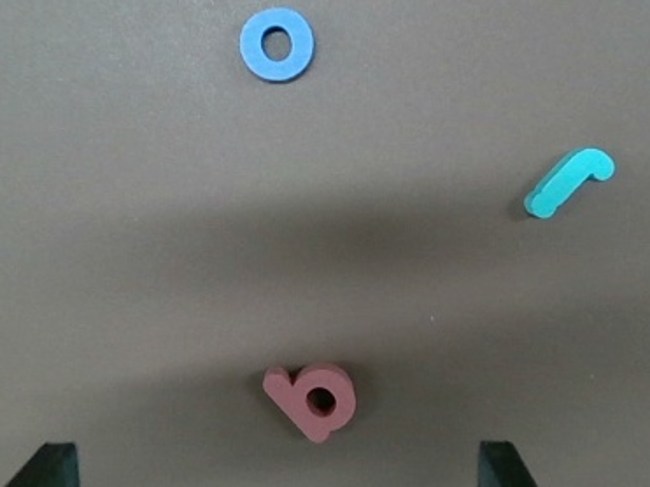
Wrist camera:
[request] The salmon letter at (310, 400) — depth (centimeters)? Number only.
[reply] 25.4
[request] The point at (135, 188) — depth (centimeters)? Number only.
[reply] 23.9
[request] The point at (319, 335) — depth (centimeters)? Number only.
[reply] 25.2
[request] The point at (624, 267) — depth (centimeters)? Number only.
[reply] 25.2
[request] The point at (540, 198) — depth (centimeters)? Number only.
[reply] 23.8
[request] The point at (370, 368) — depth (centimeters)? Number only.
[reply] 25.5
